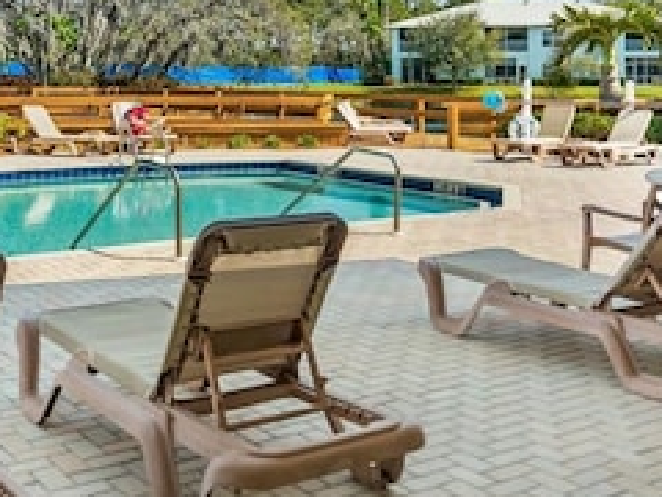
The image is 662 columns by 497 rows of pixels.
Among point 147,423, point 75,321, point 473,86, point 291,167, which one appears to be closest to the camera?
point 147,423

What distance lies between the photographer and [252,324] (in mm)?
3725

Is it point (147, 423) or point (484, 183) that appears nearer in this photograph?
point (147, 423)

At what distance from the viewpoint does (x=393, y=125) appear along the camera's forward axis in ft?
64.4

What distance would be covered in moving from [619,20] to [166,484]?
23.9 meters

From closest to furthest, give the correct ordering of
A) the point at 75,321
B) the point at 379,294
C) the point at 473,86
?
the point at 75,321, the point at 379,294, the point at 473,86

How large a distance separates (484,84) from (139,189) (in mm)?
24125

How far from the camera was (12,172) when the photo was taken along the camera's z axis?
14528 millimetres

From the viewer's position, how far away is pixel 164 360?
371 cm

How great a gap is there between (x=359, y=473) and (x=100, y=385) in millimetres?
1088

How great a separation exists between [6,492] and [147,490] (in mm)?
847

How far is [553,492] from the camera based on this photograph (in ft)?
12.6

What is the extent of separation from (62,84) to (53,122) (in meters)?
4.88

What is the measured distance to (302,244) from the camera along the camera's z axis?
3637 mm

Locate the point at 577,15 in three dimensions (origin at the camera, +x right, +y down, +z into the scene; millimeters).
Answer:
(6355, -6034, 25415)

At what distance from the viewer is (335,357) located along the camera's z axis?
220 inches

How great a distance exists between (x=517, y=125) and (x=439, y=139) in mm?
2808

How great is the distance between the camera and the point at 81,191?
561 inches

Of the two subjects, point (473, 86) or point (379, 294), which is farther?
point (473, 86)

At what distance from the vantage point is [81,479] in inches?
154

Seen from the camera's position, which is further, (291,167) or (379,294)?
(291,167)

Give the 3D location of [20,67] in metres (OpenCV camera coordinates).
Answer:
(-7.35, -4.28, 23.03)

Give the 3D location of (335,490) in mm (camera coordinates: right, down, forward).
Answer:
(10, 883, 3864)
